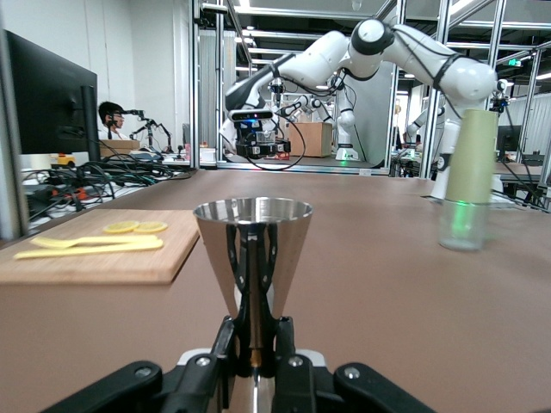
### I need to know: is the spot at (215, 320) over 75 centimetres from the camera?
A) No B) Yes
A) No

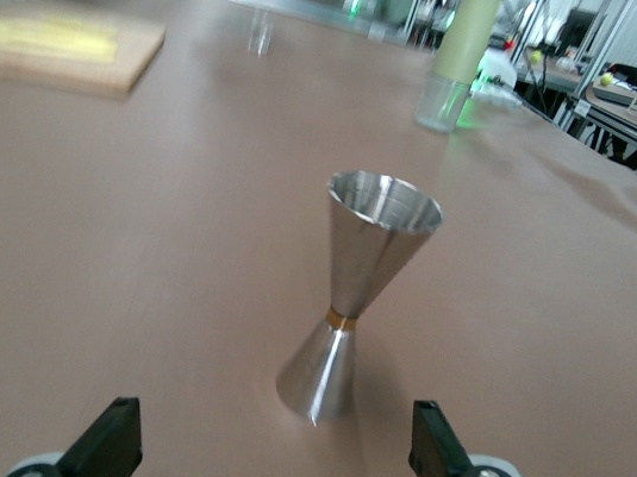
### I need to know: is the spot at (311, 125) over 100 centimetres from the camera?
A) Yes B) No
B) No

